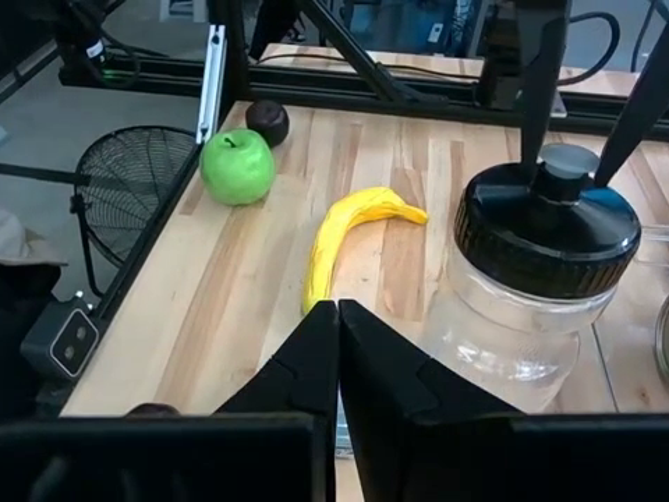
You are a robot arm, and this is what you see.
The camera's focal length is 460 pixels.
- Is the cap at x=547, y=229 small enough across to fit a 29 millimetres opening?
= no
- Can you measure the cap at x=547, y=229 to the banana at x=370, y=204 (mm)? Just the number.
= 305
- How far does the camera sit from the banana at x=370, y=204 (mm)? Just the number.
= 463
